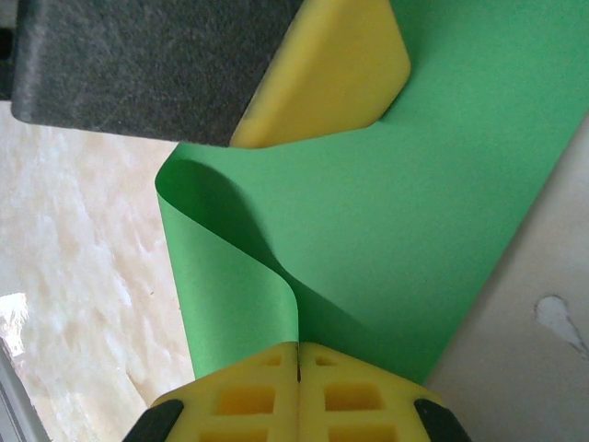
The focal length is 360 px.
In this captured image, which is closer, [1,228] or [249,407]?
[249,407]

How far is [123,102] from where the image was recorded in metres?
0.054

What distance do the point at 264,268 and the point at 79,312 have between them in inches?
4.64

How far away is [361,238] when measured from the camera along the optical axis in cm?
8.7

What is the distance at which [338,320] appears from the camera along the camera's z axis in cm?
9.1

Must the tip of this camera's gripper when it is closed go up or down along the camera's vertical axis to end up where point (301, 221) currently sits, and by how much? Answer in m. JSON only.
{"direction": "up", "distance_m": 0.036}

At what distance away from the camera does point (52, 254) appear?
183 mm

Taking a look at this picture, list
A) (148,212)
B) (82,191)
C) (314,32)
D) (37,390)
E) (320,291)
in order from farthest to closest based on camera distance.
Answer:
(37,390)
(82,191)
(148,212)
(320,291)
(314,32)

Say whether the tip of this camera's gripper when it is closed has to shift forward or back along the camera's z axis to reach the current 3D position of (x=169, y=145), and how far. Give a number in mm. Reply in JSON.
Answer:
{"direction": "forward", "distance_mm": 35}

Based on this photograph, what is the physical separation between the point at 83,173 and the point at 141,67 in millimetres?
136

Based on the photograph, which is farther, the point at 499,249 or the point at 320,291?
the point at 320,291

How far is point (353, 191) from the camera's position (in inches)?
3.43

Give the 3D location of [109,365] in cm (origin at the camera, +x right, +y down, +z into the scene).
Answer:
(-7.9, 6.0, 15.4)

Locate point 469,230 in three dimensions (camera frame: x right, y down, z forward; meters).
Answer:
(0.036, 0.001, 0.074)

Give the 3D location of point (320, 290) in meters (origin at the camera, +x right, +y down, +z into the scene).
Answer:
(0.007, 0.017, 0.093)

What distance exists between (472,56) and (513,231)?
1.41 inches

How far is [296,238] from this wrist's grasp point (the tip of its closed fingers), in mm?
32

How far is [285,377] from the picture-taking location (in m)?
0.072

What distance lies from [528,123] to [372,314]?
51mm

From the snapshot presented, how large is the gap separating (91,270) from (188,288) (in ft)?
0.241

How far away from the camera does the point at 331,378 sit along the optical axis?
0.072 metres

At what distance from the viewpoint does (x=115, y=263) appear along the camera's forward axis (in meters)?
0.150

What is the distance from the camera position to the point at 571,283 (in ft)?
0.213

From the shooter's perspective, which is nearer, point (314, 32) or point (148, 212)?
point (314, 32)

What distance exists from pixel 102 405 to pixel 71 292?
5.5cm

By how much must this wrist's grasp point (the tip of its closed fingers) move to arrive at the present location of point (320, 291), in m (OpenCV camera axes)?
(0.006, -0.018, 0.000)

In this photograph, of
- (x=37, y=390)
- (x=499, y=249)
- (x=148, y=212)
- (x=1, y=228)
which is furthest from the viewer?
(x=1, y=228)
